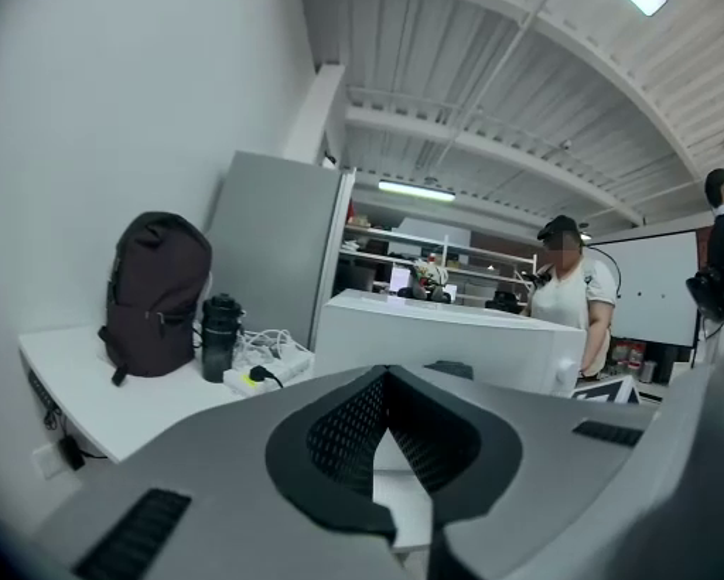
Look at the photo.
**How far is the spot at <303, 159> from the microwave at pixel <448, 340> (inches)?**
About 63.7 in.

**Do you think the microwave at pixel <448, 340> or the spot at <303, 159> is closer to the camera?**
Should be the microwave at pixel <448, 340>.

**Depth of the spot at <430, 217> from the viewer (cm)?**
Close to 400.8 cm.

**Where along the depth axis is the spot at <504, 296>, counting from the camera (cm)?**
253.6 cm, roughly.

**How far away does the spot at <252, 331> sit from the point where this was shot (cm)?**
88.2 cm, roughly.

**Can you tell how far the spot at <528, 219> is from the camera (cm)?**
Roughly 359.0 cm from the viewpoint.

